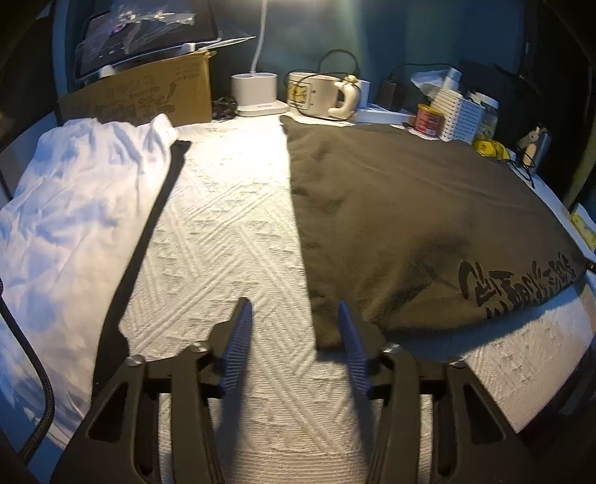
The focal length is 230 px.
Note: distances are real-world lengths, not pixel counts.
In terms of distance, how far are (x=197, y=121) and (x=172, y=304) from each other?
32.5 cm

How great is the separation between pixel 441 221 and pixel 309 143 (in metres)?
0.164

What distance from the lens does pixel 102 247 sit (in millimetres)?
123

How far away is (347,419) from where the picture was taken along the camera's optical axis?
90 millimetres

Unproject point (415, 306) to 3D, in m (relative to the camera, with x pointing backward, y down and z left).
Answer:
(-0.120, 0.035, -0.071)

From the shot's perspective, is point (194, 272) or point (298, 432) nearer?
point (298, 432)

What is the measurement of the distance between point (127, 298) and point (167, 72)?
323 mm

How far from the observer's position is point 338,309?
118 mm

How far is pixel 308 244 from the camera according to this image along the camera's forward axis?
6.30 inches

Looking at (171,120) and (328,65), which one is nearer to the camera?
(171,120)

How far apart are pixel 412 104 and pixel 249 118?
0.372 meters

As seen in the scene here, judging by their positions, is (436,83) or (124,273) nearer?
(124,273)

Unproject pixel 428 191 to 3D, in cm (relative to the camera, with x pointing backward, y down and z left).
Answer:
(-21.2, -6.0, -14.2)

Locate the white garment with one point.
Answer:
(75, 208)

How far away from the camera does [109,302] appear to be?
104 mm

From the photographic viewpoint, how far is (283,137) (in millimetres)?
288

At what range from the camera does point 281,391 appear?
9.9 centimetres

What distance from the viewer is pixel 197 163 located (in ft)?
0.756

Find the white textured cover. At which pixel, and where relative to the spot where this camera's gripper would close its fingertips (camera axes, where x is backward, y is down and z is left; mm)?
[223, 231], offset (-36, -47, 55)
